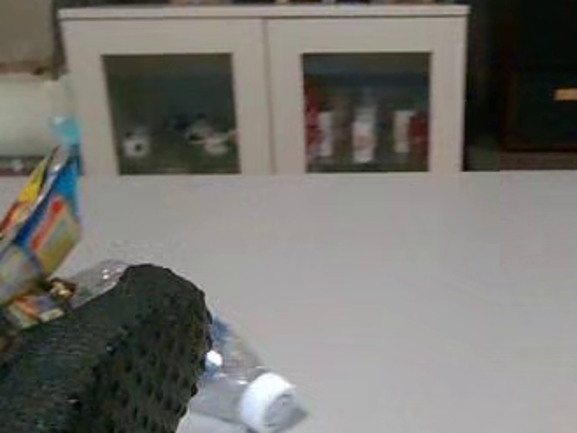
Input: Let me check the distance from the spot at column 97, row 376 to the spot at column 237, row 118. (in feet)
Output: 3.9 ft
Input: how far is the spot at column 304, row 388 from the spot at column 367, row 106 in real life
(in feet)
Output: roughly 3.0 ft
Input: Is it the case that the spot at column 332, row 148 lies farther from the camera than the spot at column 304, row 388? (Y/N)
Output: Y
